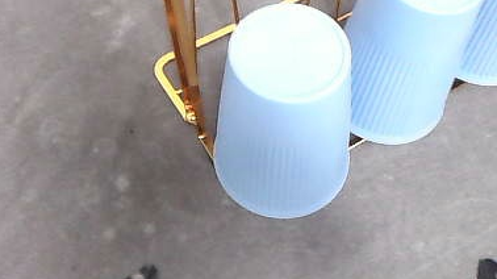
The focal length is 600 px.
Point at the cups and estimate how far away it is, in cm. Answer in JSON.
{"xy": [282, 125], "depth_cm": 25.3}
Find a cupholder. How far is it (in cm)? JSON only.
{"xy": [184, 20], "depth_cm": 30.5}
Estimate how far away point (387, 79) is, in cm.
30.6
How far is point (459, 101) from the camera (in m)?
0.452
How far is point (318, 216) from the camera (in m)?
0.401
